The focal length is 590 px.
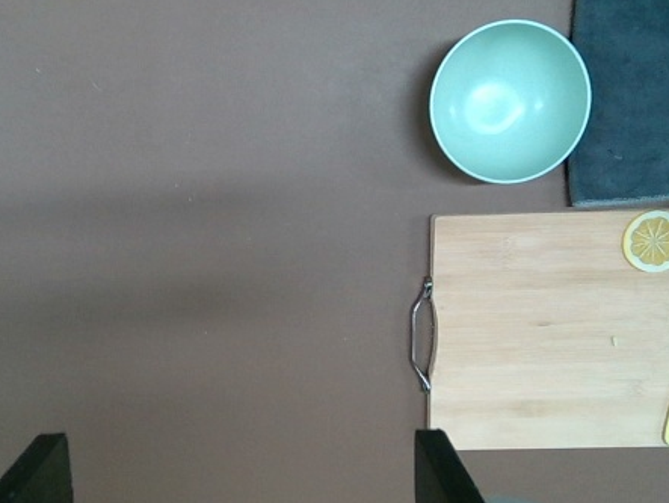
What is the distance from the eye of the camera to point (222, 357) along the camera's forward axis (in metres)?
0.57

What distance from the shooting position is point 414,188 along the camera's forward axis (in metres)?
0.55

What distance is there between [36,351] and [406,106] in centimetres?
43.1

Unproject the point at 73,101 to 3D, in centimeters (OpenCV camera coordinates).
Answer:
(-24.1, -13.8, 51.5)

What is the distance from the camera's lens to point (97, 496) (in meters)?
0.60

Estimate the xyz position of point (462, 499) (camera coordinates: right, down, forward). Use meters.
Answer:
(0.025, 0.049, 0.120)

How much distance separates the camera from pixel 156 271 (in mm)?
553

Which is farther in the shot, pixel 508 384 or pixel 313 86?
pixel 508 384

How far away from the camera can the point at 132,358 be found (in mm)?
570

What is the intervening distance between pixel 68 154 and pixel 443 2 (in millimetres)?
370

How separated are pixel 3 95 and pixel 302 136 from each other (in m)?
0.28

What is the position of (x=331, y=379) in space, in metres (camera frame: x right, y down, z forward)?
(-0.004, 0.127, 0.587)

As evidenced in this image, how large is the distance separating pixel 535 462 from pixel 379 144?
35.8cm

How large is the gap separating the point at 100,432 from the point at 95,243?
0.20m

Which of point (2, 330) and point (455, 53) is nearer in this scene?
point (455, 53)

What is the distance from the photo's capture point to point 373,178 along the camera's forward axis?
0.55 m

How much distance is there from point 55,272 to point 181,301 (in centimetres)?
12.7

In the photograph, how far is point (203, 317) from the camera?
566mm

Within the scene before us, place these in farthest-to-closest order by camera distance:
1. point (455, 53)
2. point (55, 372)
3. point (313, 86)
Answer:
point (55, 372) > point (313, 86) > point (455, 53)

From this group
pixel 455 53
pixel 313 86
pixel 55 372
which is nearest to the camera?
pixel 455 53

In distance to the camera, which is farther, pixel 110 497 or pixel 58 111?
pixel 110 497

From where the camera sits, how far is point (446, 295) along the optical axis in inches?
22.23

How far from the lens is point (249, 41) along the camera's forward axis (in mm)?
515
